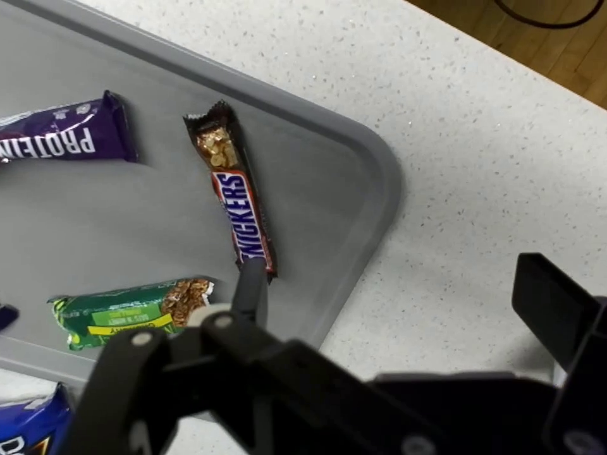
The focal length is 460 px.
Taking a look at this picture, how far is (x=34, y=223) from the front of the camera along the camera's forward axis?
0.348 meters

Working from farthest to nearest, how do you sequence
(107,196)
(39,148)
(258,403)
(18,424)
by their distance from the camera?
(18,424)
(107,196)
(39,148)
(258,403)

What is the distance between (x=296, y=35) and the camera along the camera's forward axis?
0.300m

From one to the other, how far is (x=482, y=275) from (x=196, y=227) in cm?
24.1

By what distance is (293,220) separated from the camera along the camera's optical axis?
35.9 cm

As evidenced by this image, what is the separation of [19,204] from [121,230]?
7.4 cm

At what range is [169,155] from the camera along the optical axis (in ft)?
1.082

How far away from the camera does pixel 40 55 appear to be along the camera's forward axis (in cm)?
29.6

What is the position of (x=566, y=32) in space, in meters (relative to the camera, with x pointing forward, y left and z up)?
(1.125, -0.644, 0.478)

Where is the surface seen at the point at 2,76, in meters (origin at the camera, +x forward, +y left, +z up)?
(0.301, 0.196, 0.099)

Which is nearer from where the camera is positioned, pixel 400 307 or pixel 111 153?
pixel 111 153

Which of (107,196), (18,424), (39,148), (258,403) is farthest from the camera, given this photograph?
(18,424)

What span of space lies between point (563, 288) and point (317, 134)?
0.223m

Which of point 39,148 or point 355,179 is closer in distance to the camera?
point 39,148

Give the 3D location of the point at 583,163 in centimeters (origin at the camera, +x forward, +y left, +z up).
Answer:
(35.0, -21.3, 4.8)

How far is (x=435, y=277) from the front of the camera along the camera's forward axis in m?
0.391

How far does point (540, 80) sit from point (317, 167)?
0.545 ft

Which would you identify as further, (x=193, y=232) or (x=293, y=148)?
(x=193, y=232)

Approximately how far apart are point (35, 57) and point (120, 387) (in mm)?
285

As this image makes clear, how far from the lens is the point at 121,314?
0.361 m

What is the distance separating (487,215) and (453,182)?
43 millimetres

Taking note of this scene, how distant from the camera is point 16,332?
39.3 centimetres

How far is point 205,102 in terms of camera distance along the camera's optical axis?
0.314 metres
